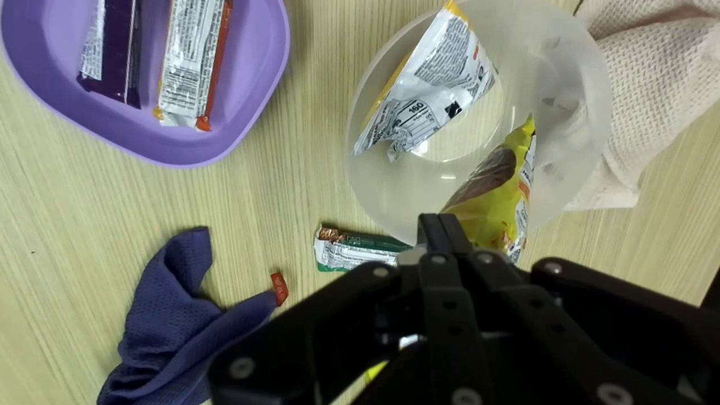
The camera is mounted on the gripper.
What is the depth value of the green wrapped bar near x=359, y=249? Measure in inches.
17
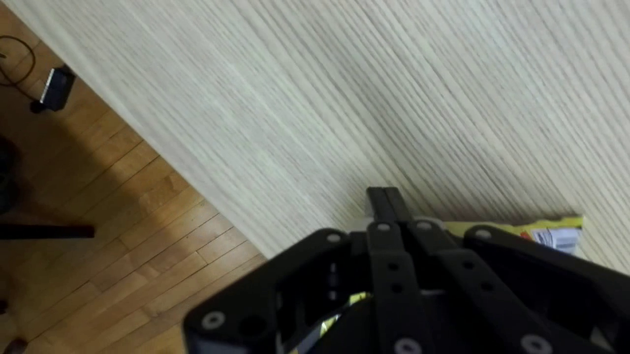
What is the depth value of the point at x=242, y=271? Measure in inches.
44
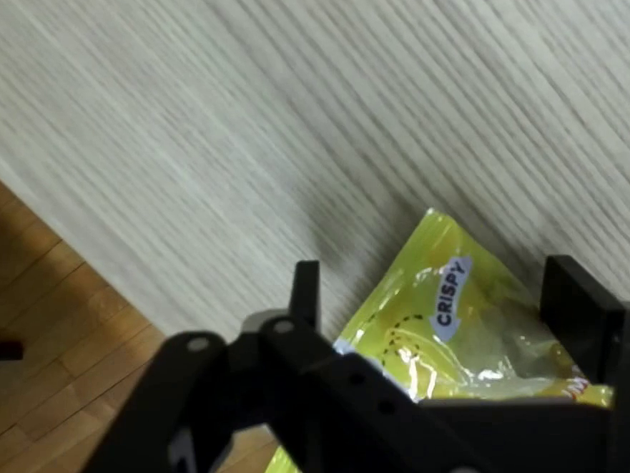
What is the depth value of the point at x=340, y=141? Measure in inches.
7
